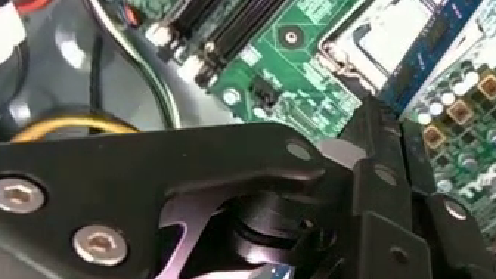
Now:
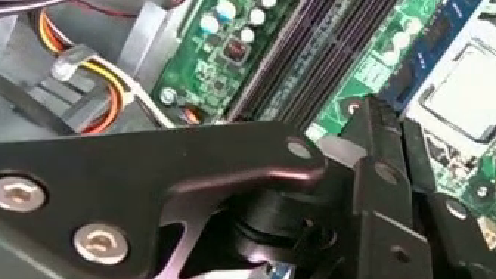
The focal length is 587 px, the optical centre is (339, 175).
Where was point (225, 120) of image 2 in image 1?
[162, 22]
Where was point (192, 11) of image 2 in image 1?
out of view
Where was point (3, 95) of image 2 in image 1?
out of view
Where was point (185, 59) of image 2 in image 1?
out of view
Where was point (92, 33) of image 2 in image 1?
out of view
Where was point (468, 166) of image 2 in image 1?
hidden
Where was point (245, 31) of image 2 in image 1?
out of view
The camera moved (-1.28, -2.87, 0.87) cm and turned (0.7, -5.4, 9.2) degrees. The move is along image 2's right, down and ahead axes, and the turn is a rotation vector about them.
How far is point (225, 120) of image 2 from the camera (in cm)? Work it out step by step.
Same point in image 1: (162, 22)
Lens distortion: small
With the camera's turn undone = (162, 22) rotated by (-0.7, 5.4, -9.2) degrees = (200, 58)
Disparity in y = 58 - 120 = -62 px
Pixels from centre = 58 - 175 = -117 px
Depth = (focal length * move down - pixels from centre * move ahead) / disparity = (587 * (-2.87) - (-117) * 0.87) / (-62) = (-1684.69 - (-101.79)) / (-62) = -1582.9 / (-62) = 25.5 cm
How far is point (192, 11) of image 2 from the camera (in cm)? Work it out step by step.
Same point in image 1: out of view, so can't triangulate
Depth: about 25.5 cm
